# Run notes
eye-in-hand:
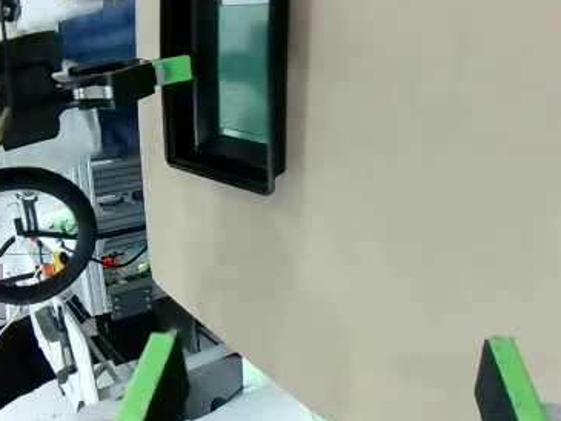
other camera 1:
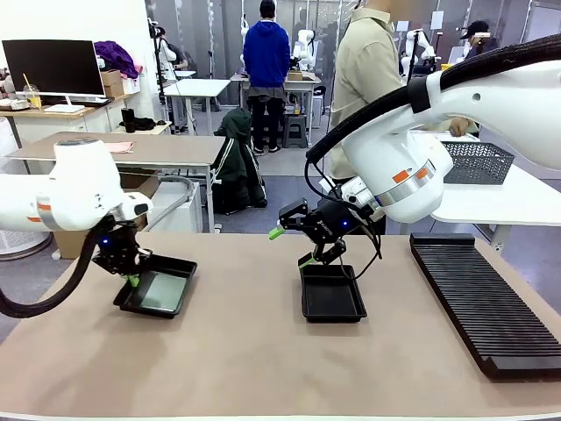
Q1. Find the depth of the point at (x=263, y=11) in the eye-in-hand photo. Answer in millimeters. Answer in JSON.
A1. {"value_mm": 417}

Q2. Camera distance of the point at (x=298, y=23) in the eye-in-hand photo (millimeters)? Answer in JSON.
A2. {"value_mm": 397}

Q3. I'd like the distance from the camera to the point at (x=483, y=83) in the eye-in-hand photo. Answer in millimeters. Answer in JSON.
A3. {"value_mm": 282}

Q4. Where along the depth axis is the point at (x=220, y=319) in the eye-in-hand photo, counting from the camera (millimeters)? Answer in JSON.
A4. {"value_mm": 593}

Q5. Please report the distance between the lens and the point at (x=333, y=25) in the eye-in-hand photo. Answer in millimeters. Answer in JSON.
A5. {"value_mm": 368}

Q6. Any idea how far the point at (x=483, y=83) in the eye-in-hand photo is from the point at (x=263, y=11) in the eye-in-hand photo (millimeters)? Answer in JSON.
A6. {"value_mm": 205}

